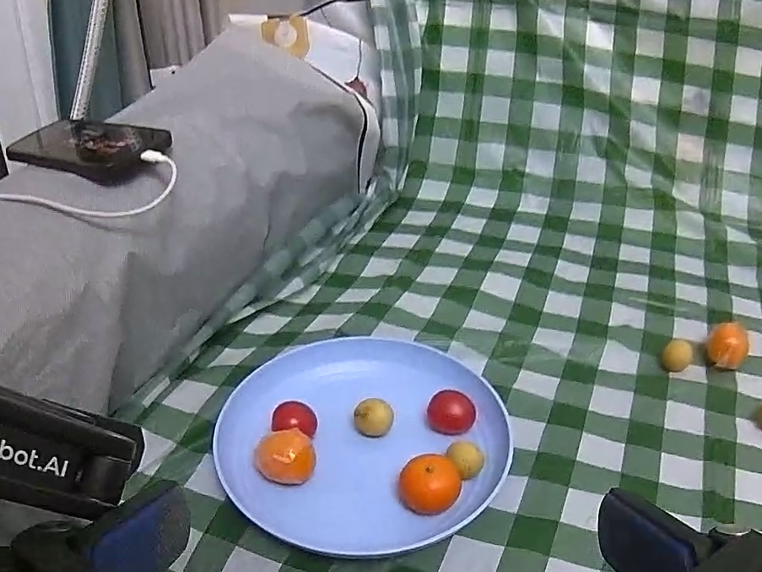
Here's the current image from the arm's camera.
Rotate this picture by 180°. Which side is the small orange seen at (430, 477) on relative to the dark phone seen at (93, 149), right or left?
Left
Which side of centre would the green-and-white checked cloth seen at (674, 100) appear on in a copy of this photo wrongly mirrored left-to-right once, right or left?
Left
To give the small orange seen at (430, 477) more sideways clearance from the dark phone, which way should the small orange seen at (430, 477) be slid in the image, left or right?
Right
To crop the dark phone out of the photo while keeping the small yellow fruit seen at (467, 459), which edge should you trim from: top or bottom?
Top
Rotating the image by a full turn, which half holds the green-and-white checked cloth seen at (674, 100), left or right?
Right
